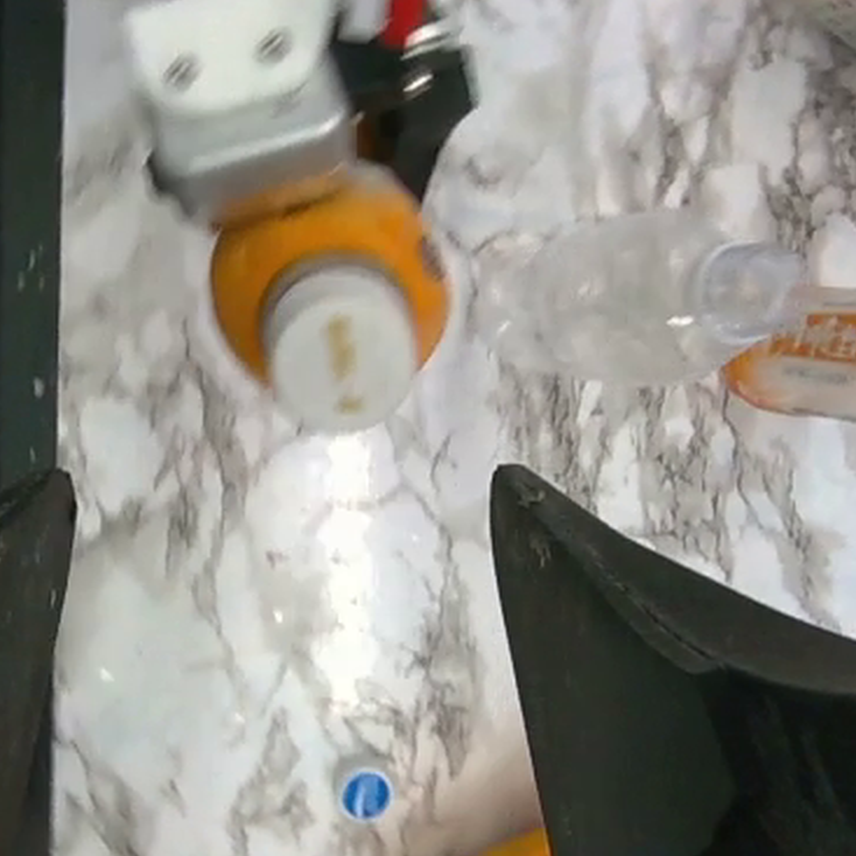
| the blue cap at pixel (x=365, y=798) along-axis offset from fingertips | 5.3 cm |
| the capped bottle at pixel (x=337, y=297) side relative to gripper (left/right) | Right |
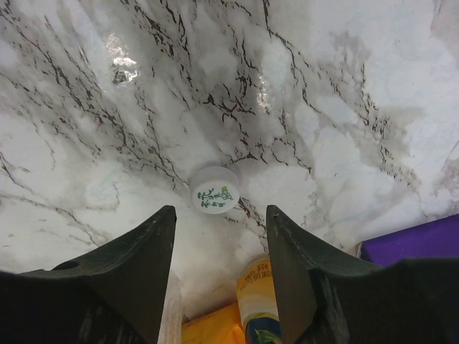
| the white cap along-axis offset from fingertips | 1.7 cm |
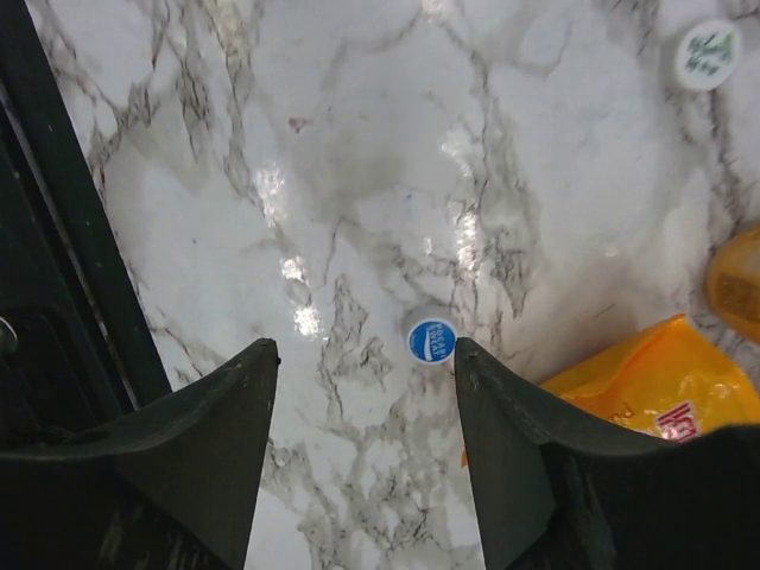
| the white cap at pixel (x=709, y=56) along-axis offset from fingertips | 12.6 cm |
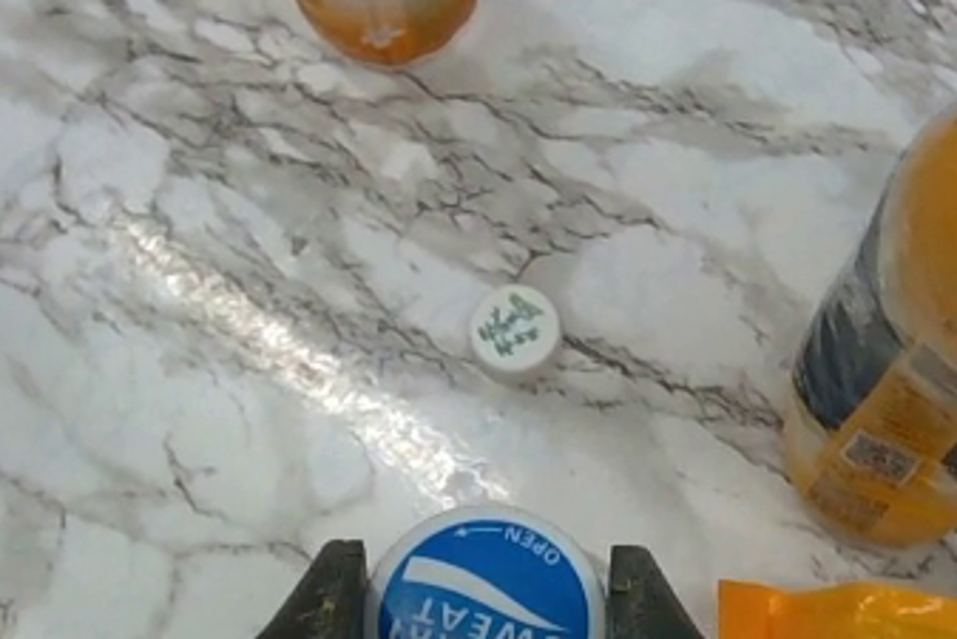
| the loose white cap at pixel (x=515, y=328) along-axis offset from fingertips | 16.8 cm |
